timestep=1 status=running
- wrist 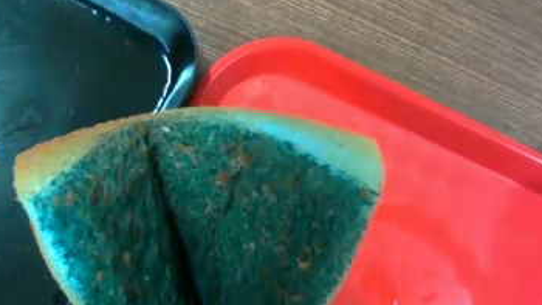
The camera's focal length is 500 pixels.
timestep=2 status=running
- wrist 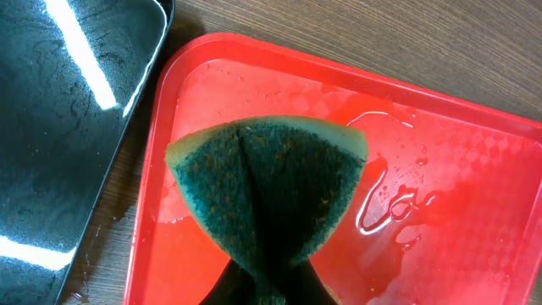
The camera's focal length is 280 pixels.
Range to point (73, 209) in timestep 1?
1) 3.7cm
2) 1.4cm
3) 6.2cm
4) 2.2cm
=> 3
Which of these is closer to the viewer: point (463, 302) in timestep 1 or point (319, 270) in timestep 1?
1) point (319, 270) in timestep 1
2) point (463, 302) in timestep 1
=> 1
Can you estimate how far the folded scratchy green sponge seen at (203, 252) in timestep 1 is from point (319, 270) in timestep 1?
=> 1.8cm
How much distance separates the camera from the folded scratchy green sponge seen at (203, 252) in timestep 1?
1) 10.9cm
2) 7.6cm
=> 2
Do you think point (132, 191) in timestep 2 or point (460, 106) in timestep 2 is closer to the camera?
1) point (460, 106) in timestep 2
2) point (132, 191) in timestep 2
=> 2
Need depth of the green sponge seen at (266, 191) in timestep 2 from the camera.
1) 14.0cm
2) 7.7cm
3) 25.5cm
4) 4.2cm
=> 2
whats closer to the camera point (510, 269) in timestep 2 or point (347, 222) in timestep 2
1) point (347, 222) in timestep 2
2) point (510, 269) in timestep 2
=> 1
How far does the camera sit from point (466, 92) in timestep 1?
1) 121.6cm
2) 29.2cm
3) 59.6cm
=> 2
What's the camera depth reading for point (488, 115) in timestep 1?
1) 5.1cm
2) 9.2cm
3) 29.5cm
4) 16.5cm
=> 3
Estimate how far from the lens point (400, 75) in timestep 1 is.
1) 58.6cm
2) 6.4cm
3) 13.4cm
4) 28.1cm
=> 4
